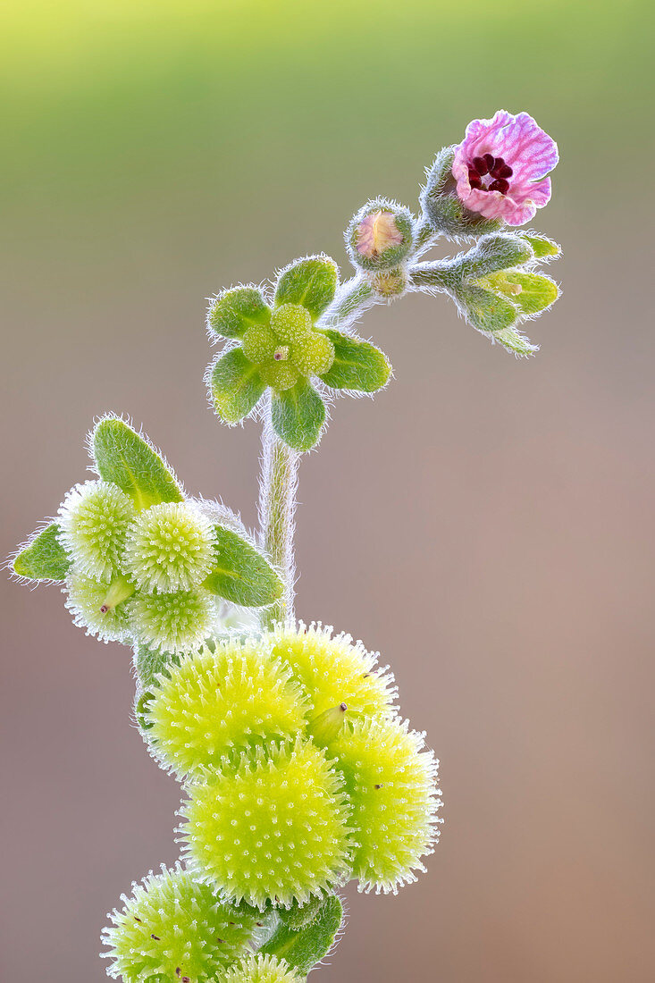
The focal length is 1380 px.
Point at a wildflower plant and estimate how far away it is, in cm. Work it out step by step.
Position in the image: (229, 589)
Opposite edges: (182, 978), (471, 123)
Size in pixels = sqrt((471 - 182)**2 + (978 - 123)**2) = 903 px
True size ~ 4.1 cm
Distance from the camera = focal length * true size / size in pixels = 1380 * 4.1 / 903 = 6.3 cm
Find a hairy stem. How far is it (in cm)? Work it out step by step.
Position in the image: (277, 514)
Opposite edges: (270, 396), (281, 620)
Size in pixels = sqrt((281 - 270)**2 + (620 - 396)**2) = 224 px
True size ~ 1.1 cm
Distance from the camera = focal length * true size / size in pixels = 1380 * 1.1 / 224 = 6.8 cm
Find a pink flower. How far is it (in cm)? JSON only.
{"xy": [505, 167], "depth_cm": 6.8}
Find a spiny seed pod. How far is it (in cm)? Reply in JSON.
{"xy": [389, 802], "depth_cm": 6.1}
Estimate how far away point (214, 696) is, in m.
0.061
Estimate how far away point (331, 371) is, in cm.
6.8
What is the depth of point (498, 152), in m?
0.068
